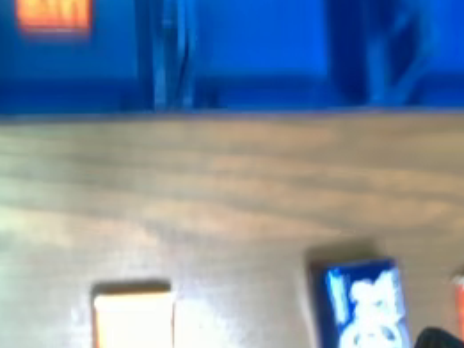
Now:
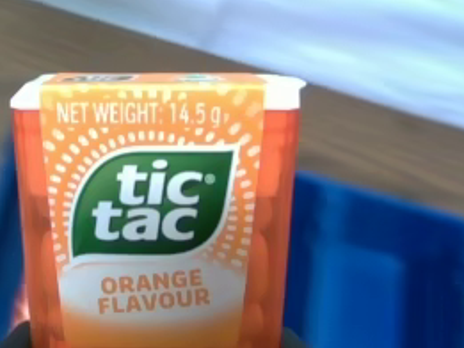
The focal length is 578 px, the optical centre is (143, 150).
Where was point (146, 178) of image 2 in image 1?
moved
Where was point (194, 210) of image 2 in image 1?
moved
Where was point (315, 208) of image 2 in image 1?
out of view
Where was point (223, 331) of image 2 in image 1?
moved
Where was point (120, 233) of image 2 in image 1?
moved
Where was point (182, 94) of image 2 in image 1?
moved
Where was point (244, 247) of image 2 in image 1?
moved
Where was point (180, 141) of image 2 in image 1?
moved
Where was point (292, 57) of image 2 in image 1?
out of view
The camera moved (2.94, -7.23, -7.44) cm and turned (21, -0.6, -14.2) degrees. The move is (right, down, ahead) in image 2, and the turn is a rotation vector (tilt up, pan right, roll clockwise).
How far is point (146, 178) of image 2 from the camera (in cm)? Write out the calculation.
In image 1: it moved, so can't triangulate
Estimated depth: about 7.6 cm
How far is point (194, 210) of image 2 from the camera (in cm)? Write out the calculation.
In image 1: it moved, so can't triangulate
Estimated depth: about 7.7 cm
